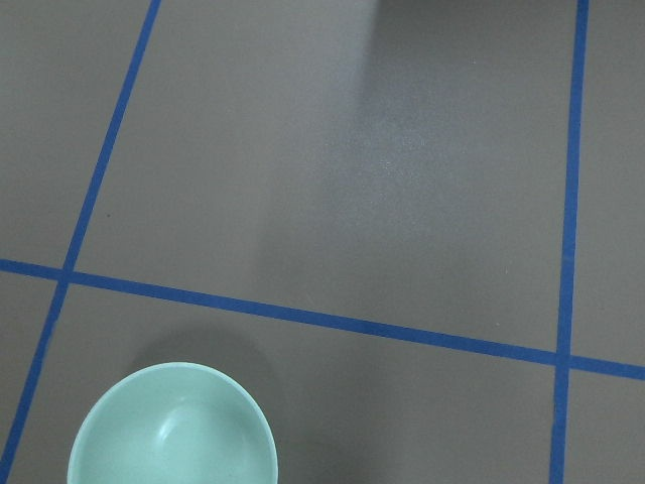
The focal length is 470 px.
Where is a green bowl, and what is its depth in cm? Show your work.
Position in the image: (177, 422)
Edges: (83, 423), (267, 423)
Size in the image = 267 - 83 = 184 px
Real size: about 12.4 cm
Distance from the camera = focal length * real size / size in the image = 470 * 12.4 / 184 = 31.7 cm
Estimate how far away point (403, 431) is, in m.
0.344
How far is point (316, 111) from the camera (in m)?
0.410
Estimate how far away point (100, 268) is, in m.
0.388
